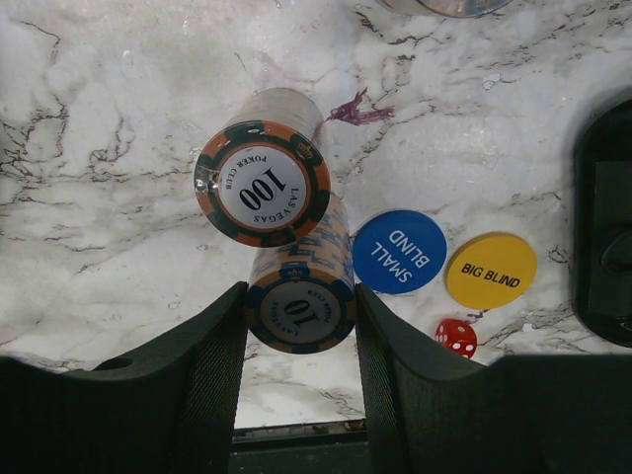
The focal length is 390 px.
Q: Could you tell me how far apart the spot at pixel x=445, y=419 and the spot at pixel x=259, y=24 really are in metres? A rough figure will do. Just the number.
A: 0.15
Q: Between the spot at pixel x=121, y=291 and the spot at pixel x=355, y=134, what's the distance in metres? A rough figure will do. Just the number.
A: 0.15
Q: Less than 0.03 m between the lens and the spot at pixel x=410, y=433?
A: nope
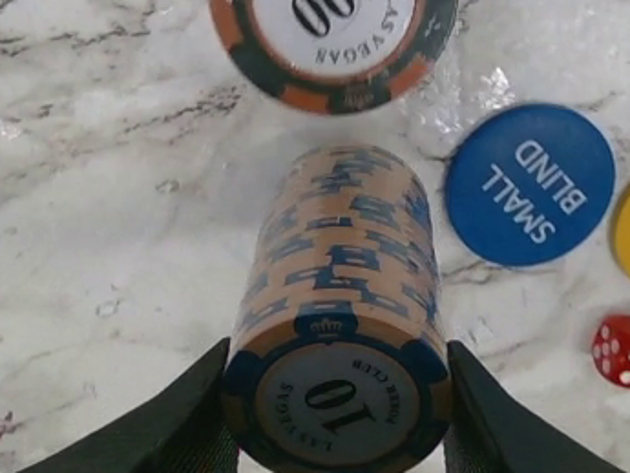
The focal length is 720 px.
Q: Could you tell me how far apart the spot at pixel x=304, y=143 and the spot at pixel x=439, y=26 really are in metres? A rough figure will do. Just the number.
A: 0.08
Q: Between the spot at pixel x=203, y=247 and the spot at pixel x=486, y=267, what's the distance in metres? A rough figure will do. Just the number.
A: 0.08
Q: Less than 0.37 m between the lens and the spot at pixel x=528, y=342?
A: yep
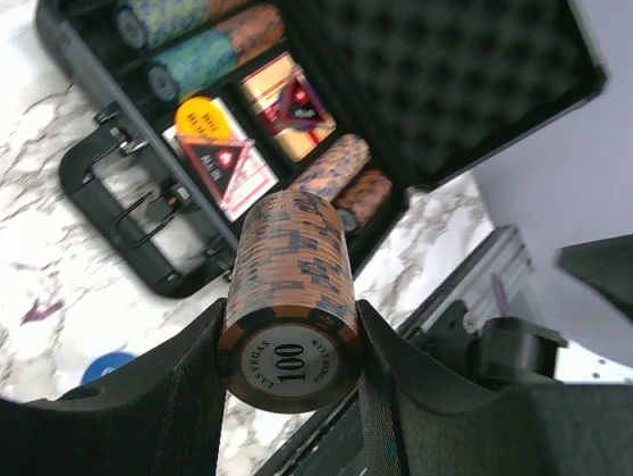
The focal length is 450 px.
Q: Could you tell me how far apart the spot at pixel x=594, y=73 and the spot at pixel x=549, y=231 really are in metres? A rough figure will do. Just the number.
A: 0.32
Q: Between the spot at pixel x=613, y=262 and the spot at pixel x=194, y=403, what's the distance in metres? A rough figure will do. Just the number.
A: 0.26
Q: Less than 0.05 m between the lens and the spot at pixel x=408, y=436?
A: nope
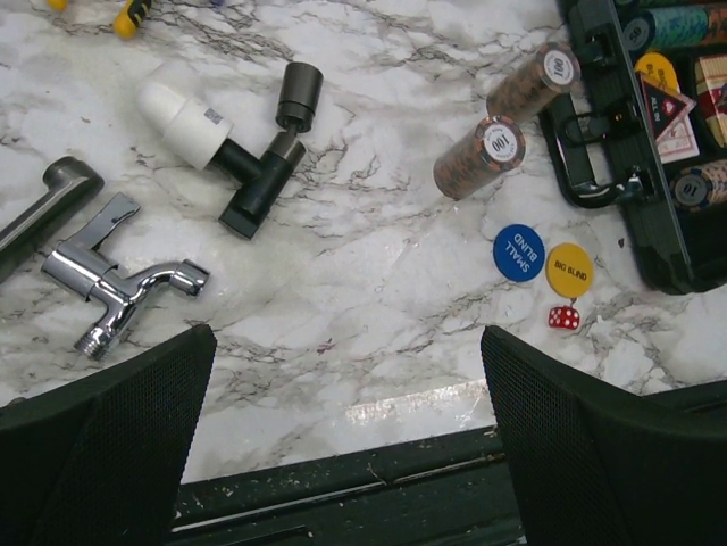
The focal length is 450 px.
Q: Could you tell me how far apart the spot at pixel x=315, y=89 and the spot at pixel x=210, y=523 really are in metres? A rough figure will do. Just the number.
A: 0.30
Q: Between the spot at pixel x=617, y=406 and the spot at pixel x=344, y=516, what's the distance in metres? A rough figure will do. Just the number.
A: 0.28
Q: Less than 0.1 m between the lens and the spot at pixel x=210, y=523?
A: nope
